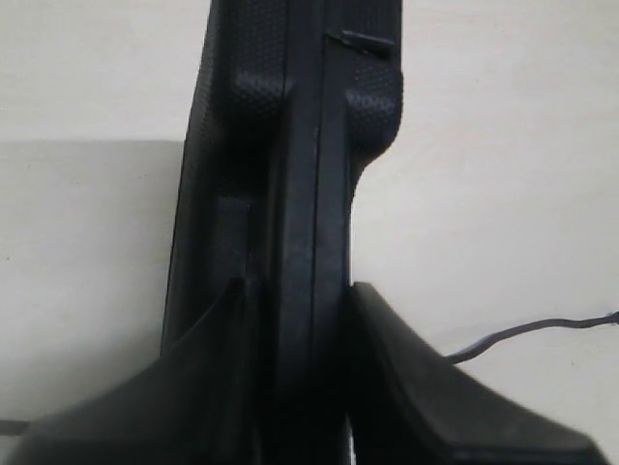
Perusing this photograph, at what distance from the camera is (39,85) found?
12.59 inches

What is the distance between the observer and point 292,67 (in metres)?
0.122

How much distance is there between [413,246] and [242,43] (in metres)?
0.325

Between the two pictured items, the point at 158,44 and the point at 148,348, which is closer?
the point at 148,348

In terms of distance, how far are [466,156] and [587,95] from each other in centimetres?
23.1

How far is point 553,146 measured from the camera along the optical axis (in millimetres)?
532

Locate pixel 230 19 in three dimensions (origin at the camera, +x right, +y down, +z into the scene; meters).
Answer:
(-0.020, -0.048, 0.122)

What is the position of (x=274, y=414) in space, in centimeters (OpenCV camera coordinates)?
(-0.7, 4.3, 10.2)

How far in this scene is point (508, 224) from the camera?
473mm

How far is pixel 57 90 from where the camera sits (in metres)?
0.324

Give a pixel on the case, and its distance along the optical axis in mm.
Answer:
(289, 146), 116 mm

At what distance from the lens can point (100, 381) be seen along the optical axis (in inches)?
11.45

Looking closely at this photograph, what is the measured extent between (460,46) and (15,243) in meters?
0.449

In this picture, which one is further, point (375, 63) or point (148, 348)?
point (148, 348)

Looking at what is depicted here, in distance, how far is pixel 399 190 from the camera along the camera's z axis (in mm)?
427

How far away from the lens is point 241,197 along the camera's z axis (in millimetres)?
149

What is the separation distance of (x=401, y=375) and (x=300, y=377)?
3.5cm

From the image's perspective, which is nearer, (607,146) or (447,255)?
(447,255)
